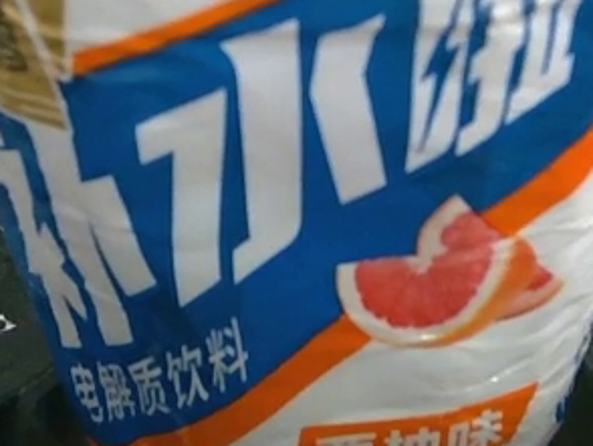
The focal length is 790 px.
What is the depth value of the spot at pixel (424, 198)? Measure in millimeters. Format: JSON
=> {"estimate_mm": 61}
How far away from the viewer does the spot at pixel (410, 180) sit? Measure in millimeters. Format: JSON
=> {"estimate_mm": 60}
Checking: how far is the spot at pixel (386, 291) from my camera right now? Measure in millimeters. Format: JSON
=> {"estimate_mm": 66}
